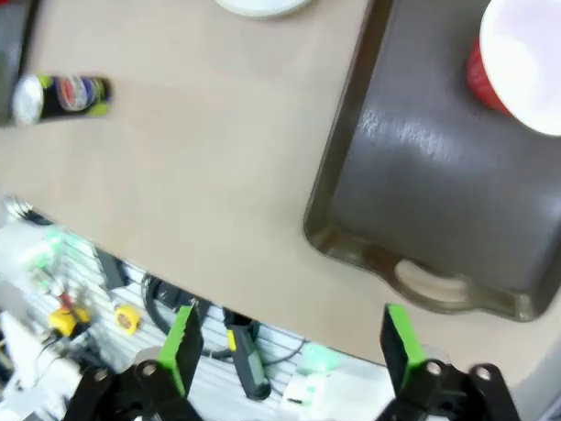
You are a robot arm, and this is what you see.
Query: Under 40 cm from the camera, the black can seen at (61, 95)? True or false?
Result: True.
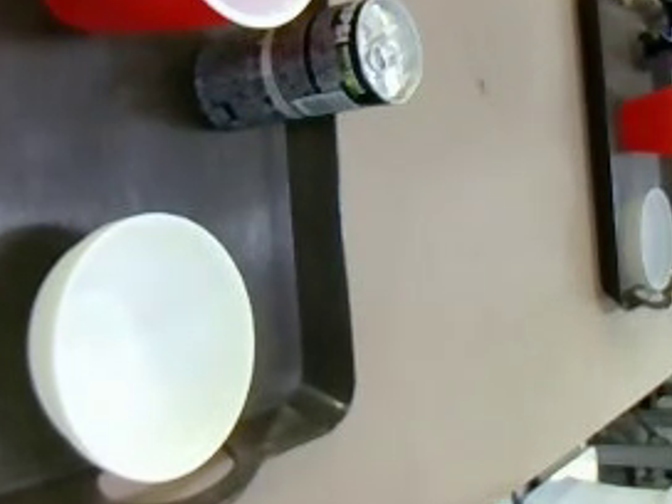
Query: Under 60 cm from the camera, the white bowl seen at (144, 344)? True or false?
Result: True.
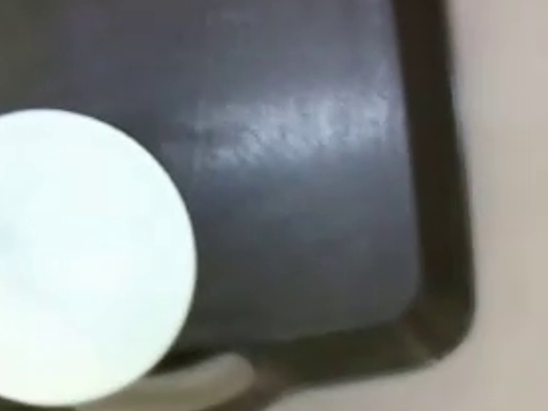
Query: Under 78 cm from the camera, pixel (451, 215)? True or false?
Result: True.
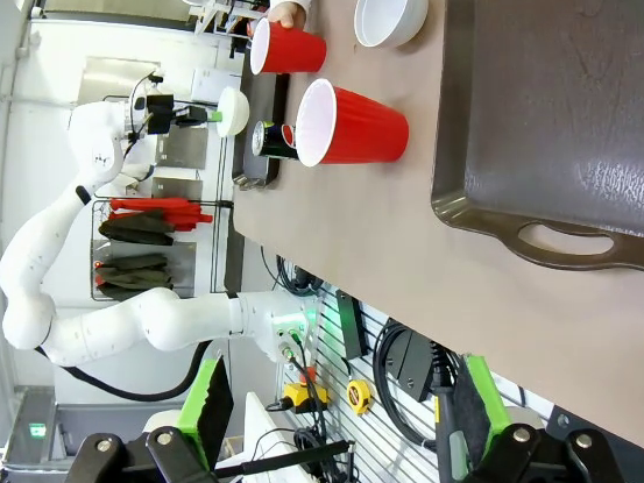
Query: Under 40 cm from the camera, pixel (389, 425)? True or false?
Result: False.
